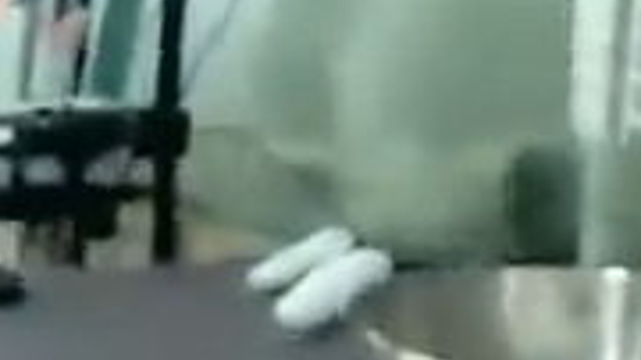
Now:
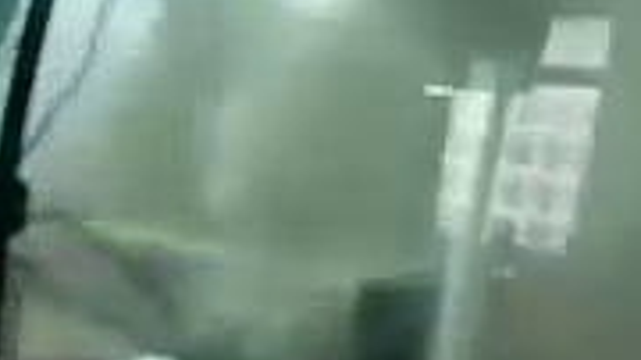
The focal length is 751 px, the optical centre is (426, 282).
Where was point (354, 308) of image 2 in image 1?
[505, 186]
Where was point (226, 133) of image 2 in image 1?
[367, 46]
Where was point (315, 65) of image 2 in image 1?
out of view
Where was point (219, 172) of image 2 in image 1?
[365, 82]
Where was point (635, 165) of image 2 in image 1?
out of view
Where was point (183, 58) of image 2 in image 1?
out of view
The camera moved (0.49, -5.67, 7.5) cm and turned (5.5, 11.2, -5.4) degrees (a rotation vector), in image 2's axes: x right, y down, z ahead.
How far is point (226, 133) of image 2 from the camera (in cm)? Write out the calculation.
Match in image 1: (367, 46)
Lens distortion: too large to triangulate
Depth by eye ≈ 91.4 cm
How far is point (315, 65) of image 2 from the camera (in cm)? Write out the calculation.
Match in image 1: out of view, so can't triangulate
Depth by eye ≈ 81.1 cm
